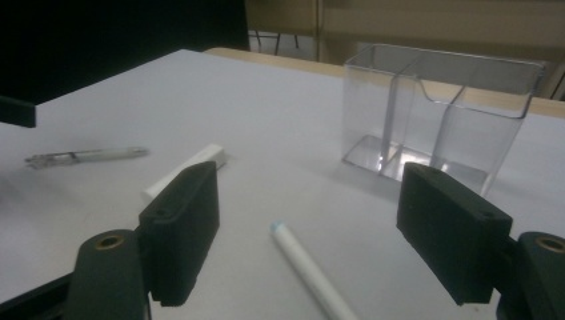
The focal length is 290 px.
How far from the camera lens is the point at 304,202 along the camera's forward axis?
0.846 feet

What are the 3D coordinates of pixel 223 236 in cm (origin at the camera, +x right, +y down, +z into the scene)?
(-4.8, 6.2, 23.5)

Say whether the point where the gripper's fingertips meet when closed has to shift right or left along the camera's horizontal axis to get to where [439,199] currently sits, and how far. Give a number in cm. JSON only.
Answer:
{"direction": "right", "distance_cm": 3.5}

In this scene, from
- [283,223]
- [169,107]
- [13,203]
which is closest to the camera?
[283,223]

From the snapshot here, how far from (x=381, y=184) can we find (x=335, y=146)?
2.88 inches

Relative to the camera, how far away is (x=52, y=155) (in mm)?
341

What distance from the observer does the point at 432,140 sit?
22.7cm

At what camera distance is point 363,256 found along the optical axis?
21.0cm

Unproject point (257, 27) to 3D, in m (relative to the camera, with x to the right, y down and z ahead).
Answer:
(-0.166, -0.907, 1.975)

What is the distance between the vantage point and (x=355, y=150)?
0.28m

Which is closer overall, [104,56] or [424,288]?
[424,288]

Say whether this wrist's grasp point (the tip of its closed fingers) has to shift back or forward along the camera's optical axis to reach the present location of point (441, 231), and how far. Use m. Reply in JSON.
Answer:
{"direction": "back", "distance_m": 0.033}

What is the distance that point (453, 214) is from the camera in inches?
2.95

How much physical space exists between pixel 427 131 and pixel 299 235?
12.9cm

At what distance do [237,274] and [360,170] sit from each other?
0.15 meters

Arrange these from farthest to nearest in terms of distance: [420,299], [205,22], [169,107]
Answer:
[205,22], [169,107], [420,299]

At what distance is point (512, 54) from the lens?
139.0cm

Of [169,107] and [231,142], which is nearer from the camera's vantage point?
[231,142]

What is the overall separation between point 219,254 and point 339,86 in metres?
0.32

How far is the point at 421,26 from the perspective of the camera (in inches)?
59.55

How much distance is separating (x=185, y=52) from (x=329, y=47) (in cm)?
145.0

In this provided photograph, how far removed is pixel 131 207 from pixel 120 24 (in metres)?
1.05

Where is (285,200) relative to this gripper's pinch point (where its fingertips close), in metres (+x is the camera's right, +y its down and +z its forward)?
(-0.005, 0.030, 0.149)

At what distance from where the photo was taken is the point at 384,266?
20.3cm

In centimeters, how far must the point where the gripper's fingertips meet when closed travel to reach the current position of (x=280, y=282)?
11.8

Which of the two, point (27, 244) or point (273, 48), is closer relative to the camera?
point (27, 244)

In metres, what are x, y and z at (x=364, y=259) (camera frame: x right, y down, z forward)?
(0.059, 0.071, 0.208)
